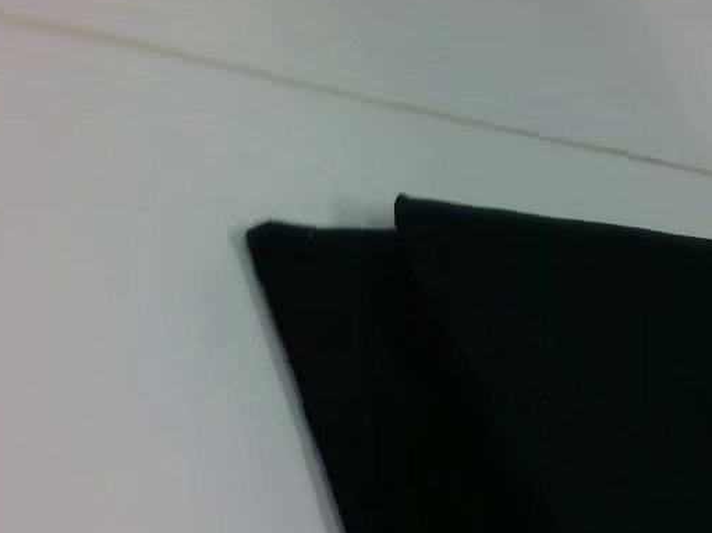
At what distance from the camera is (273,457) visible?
24.8cm

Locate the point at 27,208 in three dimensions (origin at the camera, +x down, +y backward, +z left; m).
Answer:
(-0.018, -0.270, 0.104)

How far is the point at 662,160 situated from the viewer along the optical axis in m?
0.521

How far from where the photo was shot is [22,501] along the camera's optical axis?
0.207 meters

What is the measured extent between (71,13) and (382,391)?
0.203 metres

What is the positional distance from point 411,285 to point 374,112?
0.399 feet

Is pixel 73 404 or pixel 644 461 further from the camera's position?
pixel 644 461

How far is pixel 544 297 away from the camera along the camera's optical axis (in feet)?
1.104

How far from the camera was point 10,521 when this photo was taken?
0.203 m

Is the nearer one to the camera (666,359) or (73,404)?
(73,404)

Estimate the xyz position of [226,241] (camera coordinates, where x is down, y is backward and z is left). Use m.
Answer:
(-0.009, -0.301, 0.046)

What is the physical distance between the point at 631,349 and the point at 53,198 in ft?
0.743

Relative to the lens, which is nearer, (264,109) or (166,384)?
(166,384)

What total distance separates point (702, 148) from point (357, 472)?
40.8cm

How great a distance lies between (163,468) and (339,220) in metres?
0.138

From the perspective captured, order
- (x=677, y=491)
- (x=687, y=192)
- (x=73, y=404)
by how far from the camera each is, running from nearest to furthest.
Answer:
(x=73, y=404), (x=677, y=491), (x=687, y=192)

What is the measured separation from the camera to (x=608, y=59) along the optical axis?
58.9 cm

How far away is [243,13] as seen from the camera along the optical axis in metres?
0.411

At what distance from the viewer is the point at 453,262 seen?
12.75 inches

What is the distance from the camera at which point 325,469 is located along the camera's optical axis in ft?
0.836

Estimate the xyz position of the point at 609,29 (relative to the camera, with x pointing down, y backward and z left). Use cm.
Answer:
(-17.1, -62.8, -18.3)

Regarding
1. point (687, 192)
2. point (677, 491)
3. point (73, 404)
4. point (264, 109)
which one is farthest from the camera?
point (687, 192)
